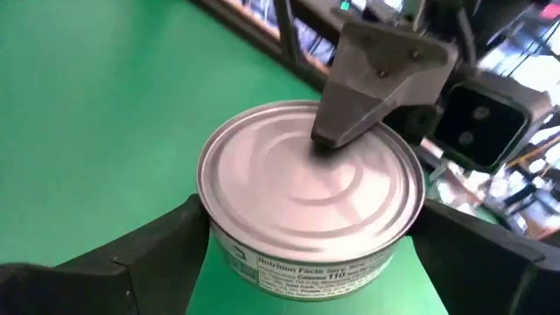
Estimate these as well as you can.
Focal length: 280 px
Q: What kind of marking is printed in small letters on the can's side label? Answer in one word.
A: Text
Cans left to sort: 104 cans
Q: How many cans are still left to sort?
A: There are 104 cans left to sort.
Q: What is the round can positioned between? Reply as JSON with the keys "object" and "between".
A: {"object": "can", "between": "two black gripper fingers"}
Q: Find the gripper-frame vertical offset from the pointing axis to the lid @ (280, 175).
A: Moving 0.015 meters up aligns it.
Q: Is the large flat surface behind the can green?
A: Yes, it is green.
